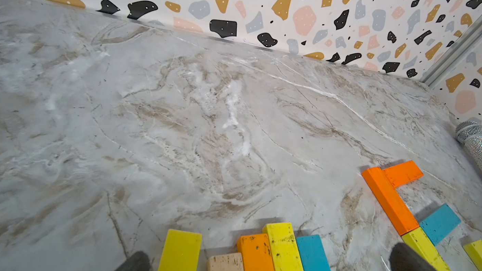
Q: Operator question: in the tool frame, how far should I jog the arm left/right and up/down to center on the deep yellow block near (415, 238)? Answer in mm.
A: To center the deep yellow block near (415, 238) on the tool axis, the gripper moves 194 millimeters to the right and 158 millimeters down.
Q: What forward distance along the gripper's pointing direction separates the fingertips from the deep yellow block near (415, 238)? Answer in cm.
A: Moving straight along its axis, the tool tip reaches the level of the deep yellow block near (415, 238) after 14.0 centimeters.
